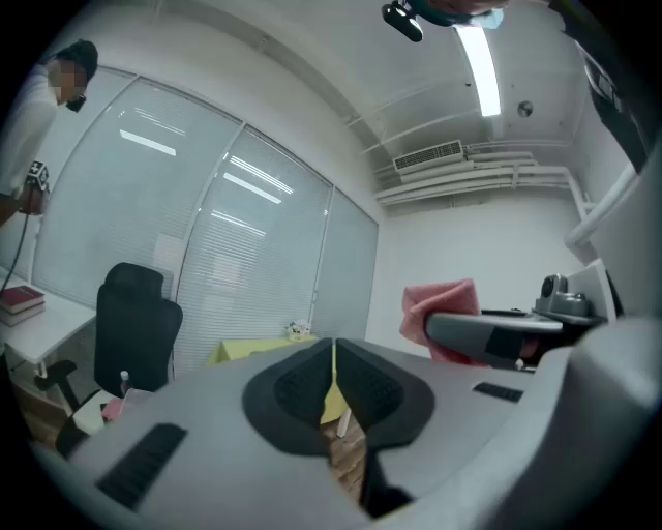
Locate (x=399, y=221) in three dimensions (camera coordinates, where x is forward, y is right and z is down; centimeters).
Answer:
(217.5, 99.6, -63.3)

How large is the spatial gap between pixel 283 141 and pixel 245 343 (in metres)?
1.653

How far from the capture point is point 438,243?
1755 millimetres

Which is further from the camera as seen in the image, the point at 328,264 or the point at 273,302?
the point at 328,264

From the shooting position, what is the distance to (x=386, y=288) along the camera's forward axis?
2019 millimetres

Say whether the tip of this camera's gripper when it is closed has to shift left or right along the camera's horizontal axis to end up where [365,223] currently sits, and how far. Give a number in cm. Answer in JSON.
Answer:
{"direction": "right", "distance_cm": 42.9}

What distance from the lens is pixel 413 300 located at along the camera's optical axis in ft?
0.436

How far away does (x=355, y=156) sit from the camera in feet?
6.126

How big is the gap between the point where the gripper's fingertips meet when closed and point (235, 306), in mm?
1099

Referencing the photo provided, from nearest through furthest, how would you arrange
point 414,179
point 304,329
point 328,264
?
1. point 304,329
2. point 328,264
3. point 414,179

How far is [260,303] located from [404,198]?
2134 millimetres

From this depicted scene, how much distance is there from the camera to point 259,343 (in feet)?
3.154

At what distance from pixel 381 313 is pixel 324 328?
2.829 feet

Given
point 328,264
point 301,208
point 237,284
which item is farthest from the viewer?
point 328,264

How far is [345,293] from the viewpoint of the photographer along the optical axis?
172.6 centimetres

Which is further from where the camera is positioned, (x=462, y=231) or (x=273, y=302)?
(x=462, y=231)

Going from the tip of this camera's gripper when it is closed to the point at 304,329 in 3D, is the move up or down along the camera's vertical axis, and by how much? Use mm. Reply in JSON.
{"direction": "down", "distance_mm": 448}

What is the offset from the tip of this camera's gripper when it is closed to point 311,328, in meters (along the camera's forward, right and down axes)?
(1.277, -0.203, 0.555)

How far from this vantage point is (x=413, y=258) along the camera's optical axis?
190.8 cm

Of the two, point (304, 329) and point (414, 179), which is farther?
point (414, 179)

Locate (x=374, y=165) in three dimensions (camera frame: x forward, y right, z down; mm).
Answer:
(2226, 679, -1586)

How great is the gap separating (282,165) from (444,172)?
6.167 feet

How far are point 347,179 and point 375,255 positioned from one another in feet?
3.583

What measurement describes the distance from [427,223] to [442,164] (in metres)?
0.823

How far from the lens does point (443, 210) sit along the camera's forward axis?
1.809m

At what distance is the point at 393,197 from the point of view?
80.79 inches

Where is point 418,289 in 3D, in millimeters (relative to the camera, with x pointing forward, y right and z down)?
(133, 79, 24)
